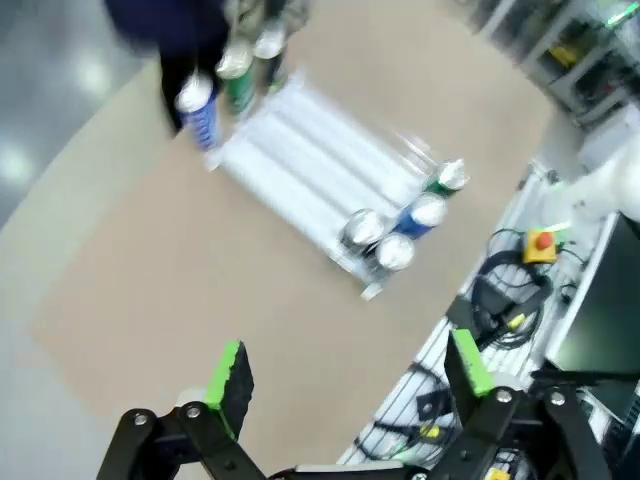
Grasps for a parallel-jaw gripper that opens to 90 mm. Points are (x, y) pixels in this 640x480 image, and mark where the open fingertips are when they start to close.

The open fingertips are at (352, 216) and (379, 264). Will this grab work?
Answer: No

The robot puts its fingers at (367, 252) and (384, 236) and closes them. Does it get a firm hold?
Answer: No

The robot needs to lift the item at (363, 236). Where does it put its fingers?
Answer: [[355, 260], [395, 229]]

